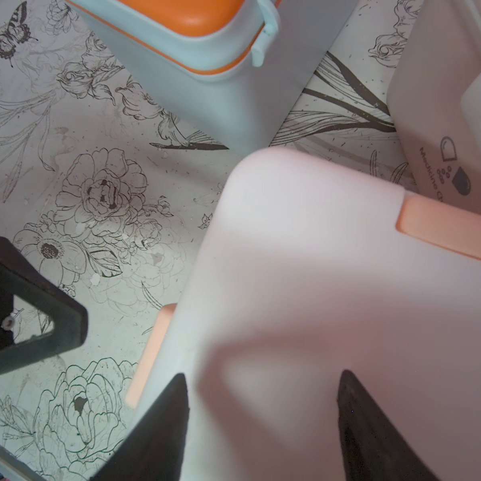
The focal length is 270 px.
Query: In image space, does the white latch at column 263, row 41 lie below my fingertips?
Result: No.
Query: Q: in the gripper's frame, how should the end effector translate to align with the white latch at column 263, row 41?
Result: About 0.000 meters right and 0.111 meters up.
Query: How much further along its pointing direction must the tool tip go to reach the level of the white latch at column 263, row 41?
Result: Roughly 0.117 meters ahead of the tips.
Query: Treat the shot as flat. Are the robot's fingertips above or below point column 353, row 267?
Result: The robot's fingertips appear below point column 353, row 267 in the shot.
